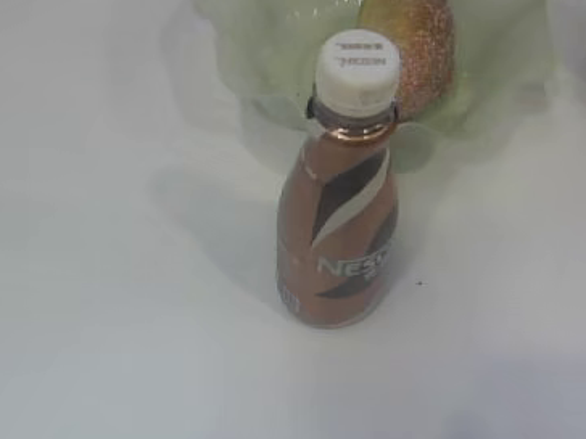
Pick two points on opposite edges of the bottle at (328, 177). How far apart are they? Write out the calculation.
Real span ≈ 4.7 cm
Edge pixels: (288, 177), (392, 179)
Span in pixels = √((392 - 288)² + (179 - 177)²) = 104 px
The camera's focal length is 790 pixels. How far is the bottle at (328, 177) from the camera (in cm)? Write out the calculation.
Distance from the camera = focal length × real span / span in pixels = 790 × 4.7 / 104 = 35.7 cm
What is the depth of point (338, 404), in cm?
40.3
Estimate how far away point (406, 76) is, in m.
0.465
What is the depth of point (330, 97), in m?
0.308
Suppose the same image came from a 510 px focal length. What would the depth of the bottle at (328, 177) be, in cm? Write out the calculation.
Distance from the camera = focal length × real span / span in pixels = 510 × 4.7 / 104 = 23.0 cm
